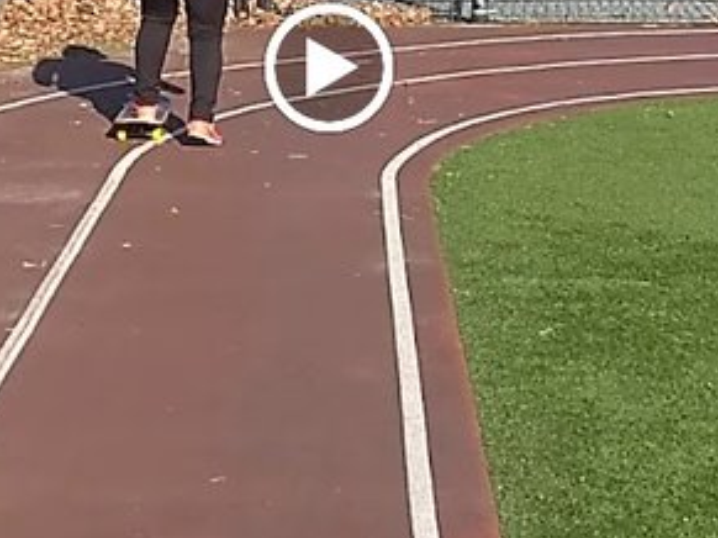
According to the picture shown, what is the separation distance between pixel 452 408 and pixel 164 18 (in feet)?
16.3

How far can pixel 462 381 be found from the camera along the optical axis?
733 centimetres

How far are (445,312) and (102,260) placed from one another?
1574mm

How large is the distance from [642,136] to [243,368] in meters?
5.09

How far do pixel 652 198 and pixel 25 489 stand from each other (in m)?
4.77

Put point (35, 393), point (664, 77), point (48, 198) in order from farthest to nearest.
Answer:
point (664, 77), point (48, 198), point (35, 393)

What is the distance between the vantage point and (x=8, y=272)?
8796 mm

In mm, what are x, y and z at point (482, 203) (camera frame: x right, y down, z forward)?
(557, -296, 10279)

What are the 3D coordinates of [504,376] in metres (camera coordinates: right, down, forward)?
(0.47, 0.35, 7.34)

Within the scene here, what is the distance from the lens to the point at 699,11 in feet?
59.3

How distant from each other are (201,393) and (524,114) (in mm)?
6113

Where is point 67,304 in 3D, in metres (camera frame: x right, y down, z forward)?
(-1.06, 0.13, 8.30)

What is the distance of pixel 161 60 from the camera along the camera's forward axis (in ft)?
37.9

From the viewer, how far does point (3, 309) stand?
820 cm

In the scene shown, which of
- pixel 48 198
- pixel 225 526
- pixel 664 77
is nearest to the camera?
pixel 225 526

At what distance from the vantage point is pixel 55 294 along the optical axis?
8448 millimetres

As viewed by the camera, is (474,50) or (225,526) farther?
(474,50)

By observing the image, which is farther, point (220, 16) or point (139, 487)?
point (220, 16)

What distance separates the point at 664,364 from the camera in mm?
7472

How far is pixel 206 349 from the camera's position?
7721 millimetres

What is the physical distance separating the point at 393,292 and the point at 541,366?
1190mm

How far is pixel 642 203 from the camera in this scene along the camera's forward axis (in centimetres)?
1023
